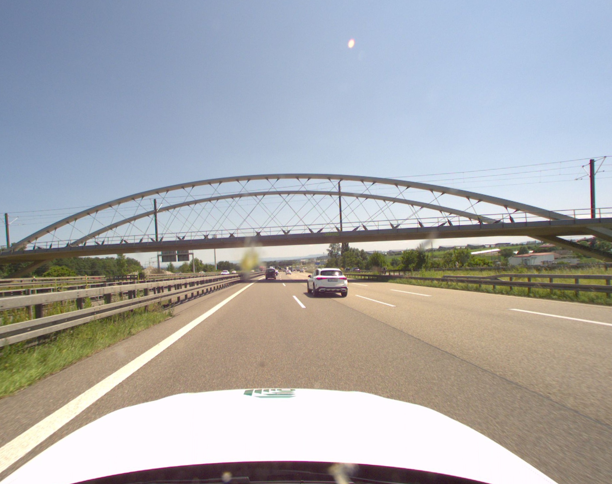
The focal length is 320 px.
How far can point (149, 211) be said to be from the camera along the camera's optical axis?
177 ft

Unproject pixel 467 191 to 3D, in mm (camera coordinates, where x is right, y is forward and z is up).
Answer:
(18333, 40125, 5560)

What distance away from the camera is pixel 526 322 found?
9509mm

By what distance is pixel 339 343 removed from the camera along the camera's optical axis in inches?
255

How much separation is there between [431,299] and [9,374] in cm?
1620

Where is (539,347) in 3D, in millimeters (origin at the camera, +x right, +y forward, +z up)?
(4323, 6455, -1991)

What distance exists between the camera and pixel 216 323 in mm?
8780

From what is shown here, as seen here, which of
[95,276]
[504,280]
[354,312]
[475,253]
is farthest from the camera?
[475,253]

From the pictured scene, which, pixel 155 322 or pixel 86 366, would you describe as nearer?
pixel 86 366

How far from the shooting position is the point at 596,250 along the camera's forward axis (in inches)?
1816

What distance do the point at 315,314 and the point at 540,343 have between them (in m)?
5.91

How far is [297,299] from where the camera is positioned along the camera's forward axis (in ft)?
53.4

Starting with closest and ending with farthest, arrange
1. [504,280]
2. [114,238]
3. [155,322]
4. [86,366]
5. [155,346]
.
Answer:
[86,366]
[155,346]
[155,322]
[504,280]
[114,238]

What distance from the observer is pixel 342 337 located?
23.5 ft

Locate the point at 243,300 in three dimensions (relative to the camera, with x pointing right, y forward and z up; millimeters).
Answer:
(-3203, 15513, -2914)

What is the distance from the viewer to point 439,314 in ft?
35.7

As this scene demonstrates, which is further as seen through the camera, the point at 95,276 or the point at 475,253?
the point at 475,253

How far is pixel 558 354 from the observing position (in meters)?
5.95

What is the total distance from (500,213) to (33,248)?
66.1 metres

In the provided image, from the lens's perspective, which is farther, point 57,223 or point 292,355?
point 57,223

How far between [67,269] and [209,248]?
68.4 ft

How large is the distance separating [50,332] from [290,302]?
34.1 ft

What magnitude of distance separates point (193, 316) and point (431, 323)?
7293mm
